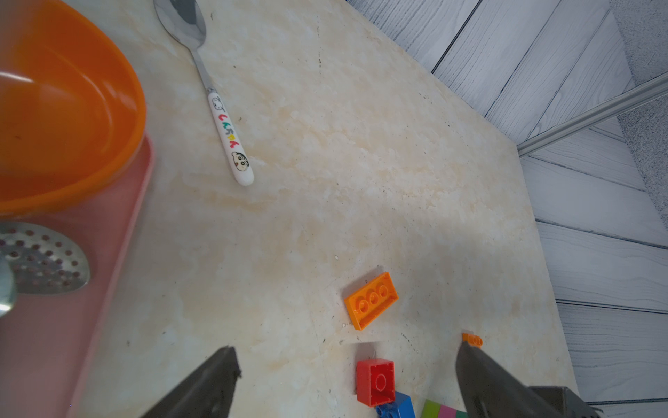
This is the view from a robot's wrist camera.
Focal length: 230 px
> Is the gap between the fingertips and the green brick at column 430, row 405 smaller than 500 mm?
yes
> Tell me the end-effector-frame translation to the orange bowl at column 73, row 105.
left: 169 mm; up: 83 mm; forward: 100 mm
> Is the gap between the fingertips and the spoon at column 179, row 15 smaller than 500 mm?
yes
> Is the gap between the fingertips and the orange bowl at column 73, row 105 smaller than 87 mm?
no
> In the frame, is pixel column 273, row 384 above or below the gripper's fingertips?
below
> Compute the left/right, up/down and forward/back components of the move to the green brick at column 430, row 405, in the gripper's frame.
right: 100 mm; down: 205 mm; forward: 86 mm
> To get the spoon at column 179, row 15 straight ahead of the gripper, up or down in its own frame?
up
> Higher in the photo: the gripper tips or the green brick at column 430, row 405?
the gripper tips
